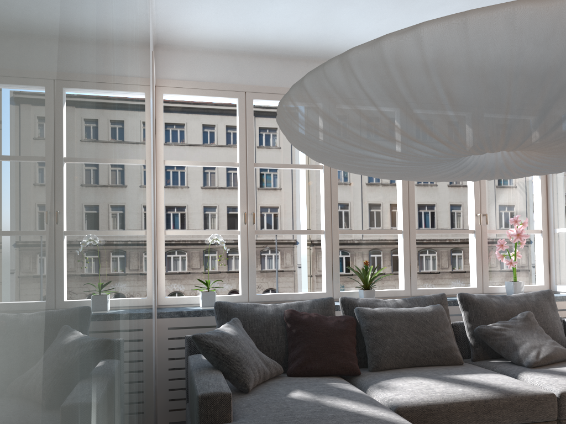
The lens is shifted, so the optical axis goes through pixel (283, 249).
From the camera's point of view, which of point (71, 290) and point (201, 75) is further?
point (201, 75)

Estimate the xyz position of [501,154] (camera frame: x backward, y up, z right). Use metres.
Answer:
(-1.72, 0.33, 0.77)

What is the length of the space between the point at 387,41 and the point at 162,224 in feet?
9.23

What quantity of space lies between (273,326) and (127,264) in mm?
2166

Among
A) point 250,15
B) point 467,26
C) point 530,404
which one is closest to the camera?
point 467,26

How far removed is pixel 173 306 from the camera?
144 inches

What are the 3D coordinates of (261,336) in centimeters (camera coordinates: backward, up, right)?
(-307, -55, -14)

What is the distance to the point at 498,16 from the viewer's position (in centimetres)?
98

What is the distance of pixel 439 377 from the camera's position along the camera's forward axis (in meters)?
2.84

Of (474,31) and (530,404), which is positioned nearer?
(474,31)

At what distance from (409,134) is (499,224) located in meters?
52.4

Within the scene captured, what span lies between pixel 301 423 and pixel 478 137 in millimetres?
1374

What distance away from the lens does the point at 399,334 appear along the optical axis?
125 inches

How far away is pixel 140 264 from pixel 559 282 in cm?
1665

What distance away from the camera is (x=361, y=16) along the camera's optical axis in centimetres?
332

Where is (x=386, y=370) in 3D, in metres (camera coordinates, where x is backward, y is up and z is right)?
(-3.08, -0.77, 0.65)

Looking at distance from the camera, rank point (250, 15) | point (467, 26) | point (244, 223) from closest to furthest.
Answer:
point (467, 26), point (250, 15), point (244, 223)

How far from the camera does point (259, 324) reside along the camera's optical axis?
10.2 ft

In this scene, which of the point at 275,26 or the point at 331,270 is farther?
the point at 331,270

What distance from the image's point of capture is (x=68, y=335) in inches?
15.9

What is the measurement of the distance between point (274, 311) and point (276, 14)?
1977 millimetres

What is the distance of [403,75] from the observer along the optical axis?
1121mm

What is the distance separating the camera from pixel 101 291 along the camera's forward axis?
0.61m
